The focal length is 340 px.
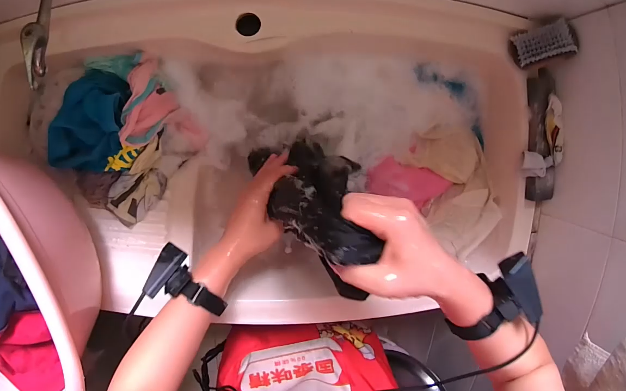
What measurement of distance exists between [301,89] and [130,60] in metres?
0.276

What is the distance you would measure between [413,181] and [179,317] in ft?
1.386

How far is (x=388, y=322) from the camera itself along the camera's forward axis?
1370 millimetres

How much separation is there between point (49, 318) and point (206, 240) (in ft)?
1.075

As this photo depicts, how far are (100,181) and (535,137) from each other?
730mm

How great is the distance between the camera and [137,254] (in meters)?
0.468

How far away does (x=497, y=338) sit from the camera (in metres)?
0.274

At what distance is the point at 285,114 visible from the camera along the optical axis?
54.0cm

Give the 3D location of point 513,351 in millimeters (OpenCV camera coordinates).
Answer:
(213, 166, 275)

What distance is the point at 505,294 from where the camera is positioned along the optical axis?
25.8cm

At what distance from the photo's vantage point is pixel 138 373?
28.7 cm

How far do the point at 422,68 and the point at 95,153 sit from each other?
1.831ft

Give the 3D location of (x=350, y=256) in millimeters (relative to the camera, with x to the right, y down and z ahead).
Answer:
(29, 46, 248)

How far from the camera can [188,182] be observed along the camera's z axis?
52.2 cm

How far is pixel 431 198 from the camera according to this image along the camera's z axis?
582mm

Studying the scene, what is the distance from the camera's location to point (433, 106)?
0.558 metres

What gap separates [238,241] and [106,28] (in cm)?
35.4

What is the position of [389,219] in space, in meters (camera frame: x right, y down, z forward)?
(0.057, 0.018, 0.246)
